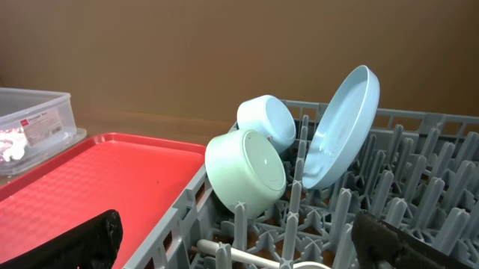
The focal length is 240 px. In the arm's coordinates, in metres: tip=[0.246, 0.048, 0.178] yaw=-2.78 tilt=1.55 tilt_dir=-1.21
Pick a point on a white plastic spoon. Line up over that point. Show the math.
White plastic spoon: pixel (208, 246)
Spot straight below the gripper: below the picture
Gap right in the picture ≈ -0.032 m
Gap up in the picture ≈ 0.118 m
Picture right, in the arm's axes = (cos(yaw), sin(yaw)) = (cos(-2.78), sin(-2.78)) = (-0.935, -0.354)
Picture up, in the arm's axes = (-sin(yaw), cos(yaw)) = (0.354, -0.935)
Move = gap right · picture right + gap up · picture up = -0.032 · (-0.935, -0.354) + 0.118 · (0.354, -0.935) = (0.072, -0.099) m
New position = tip + move = (0.246, 0.048) + (0.072, -0.099) = (0.318, -0.051) m
Distance to move = √(0.072² + (-0.099)²) = 0.122 m
Lined up to begin with (within 0.02 m)? 0.122 ≥ 0.02, so no
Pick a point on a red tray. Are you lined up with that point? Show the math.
Red tray: pixel (125, 172)
Spot straight below the gripper: below the picture
Gap right in the picture ≈ -0.207 m
Gap up in the picture ≈ 0.297 m
Picture right, in the arm's axes = (cos(yaw), sin(yaw)) = (cos(-2.78), sin(-2.78)) = (-0.935, -0.354)
Picture up, in the arm's axes = (-sin(yaw), cos(yaw)) = (0.354, -0.935)
Move = gap right · picture right + gap up · picture up = -0.207 · (-0.935, -0.354) + 0.297 · (0.354, -0.935) = (0.299, -0.204) m
New position = tip + move = (0.246, 0.048) + (0.299, -0.204) = (0.545, -0.156) m
Distance to move = √(0.299² + (-0.204)²) = 0.362 m
Lined up (within 0.02 m)? 0.362 ≥ 0.02, so no
